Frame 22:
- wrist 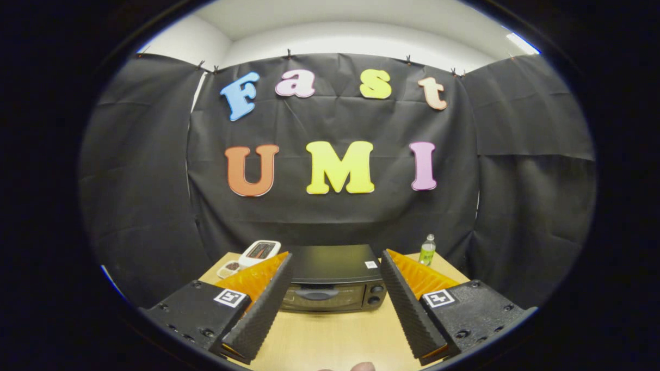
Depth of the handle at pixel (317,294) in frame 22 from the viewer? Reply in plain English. It's about 0.340 m away.
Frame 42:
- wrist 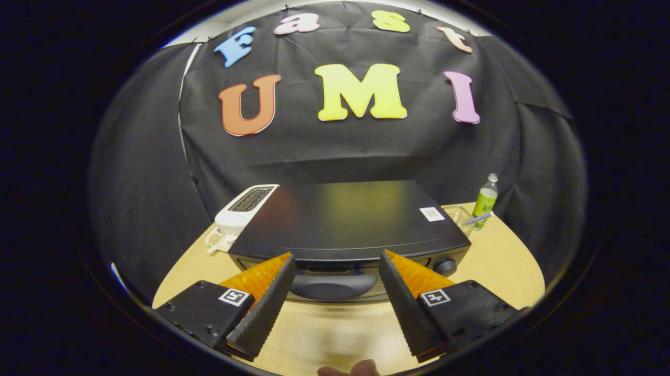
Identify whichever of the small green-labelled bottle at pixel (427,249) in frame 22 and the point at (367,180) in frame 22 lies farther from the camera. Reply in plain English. The more distant is the point at (367,180) in frame 22.
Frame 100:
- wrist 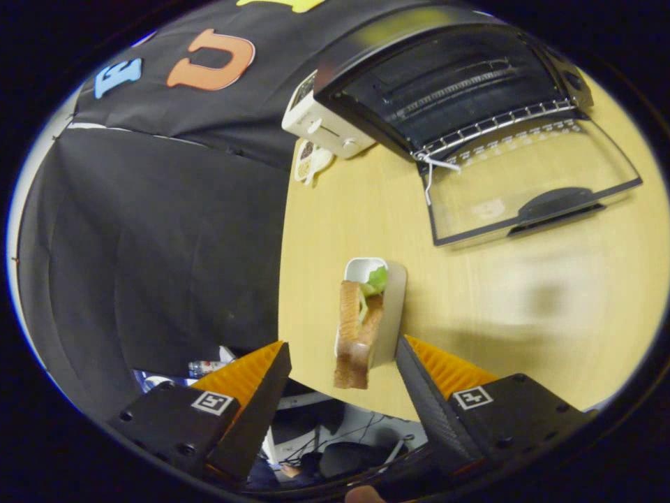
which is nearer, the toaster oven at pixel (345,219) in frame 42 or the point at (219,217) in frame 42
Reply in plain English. That's the toaster oven at pixel (345,219) in frame 42.
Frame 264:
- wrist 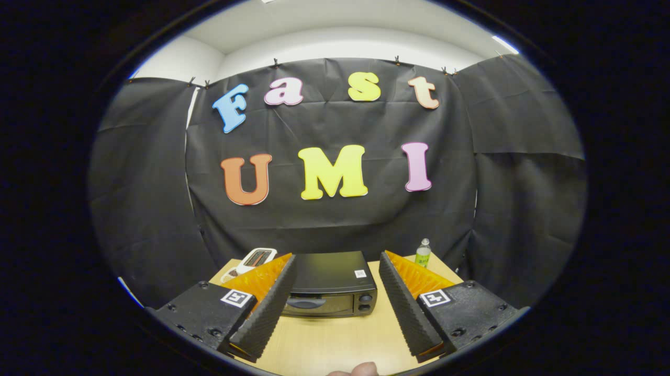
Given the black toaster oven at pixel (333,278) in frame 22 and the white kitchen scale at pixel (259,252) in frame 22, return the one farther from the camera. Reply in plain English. The white kitchen scale is further away.
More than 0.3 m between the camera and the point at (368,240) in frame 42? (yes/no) no
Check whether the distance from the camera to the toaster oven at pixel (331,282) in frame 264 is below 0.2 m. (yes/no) no
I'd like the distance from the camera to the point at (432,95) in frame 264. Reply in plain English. Approximately 0.814 m.
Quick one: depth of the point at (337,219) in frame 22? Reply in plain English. The camera is 0.841 m from the point at (337,219) in frame 22.
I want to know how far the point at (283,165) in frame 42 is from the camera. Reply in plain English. That's 0.621 m.
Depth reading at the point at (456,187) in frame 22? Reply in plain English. The depth is 0.839 m.
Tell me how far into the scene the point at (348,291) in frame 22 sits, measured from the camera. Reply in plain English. 0.366 m or so.
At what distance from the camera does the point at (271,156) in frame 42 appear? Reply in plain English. Roughly 0.609 m.
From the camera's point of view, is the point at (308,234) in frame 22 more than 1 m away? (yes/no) no
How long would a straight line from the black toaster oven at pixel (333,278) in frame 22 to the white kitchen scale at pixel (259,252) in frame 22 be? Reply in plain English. It comes to 0.317 m.
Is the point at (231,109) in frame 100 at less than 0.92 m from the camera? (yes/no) yes
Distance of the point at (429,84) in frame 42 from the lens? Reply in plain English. It's roughly 0.475 m from the lens.
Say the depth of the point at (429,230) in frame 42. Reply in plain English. Looks like 0.187 m.
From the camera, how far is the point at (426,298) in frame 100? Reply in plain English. Close to 0.241 m.
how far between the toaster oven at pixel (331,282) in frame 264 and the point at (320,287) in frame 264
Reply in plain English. Around 0.037 m, point to point.
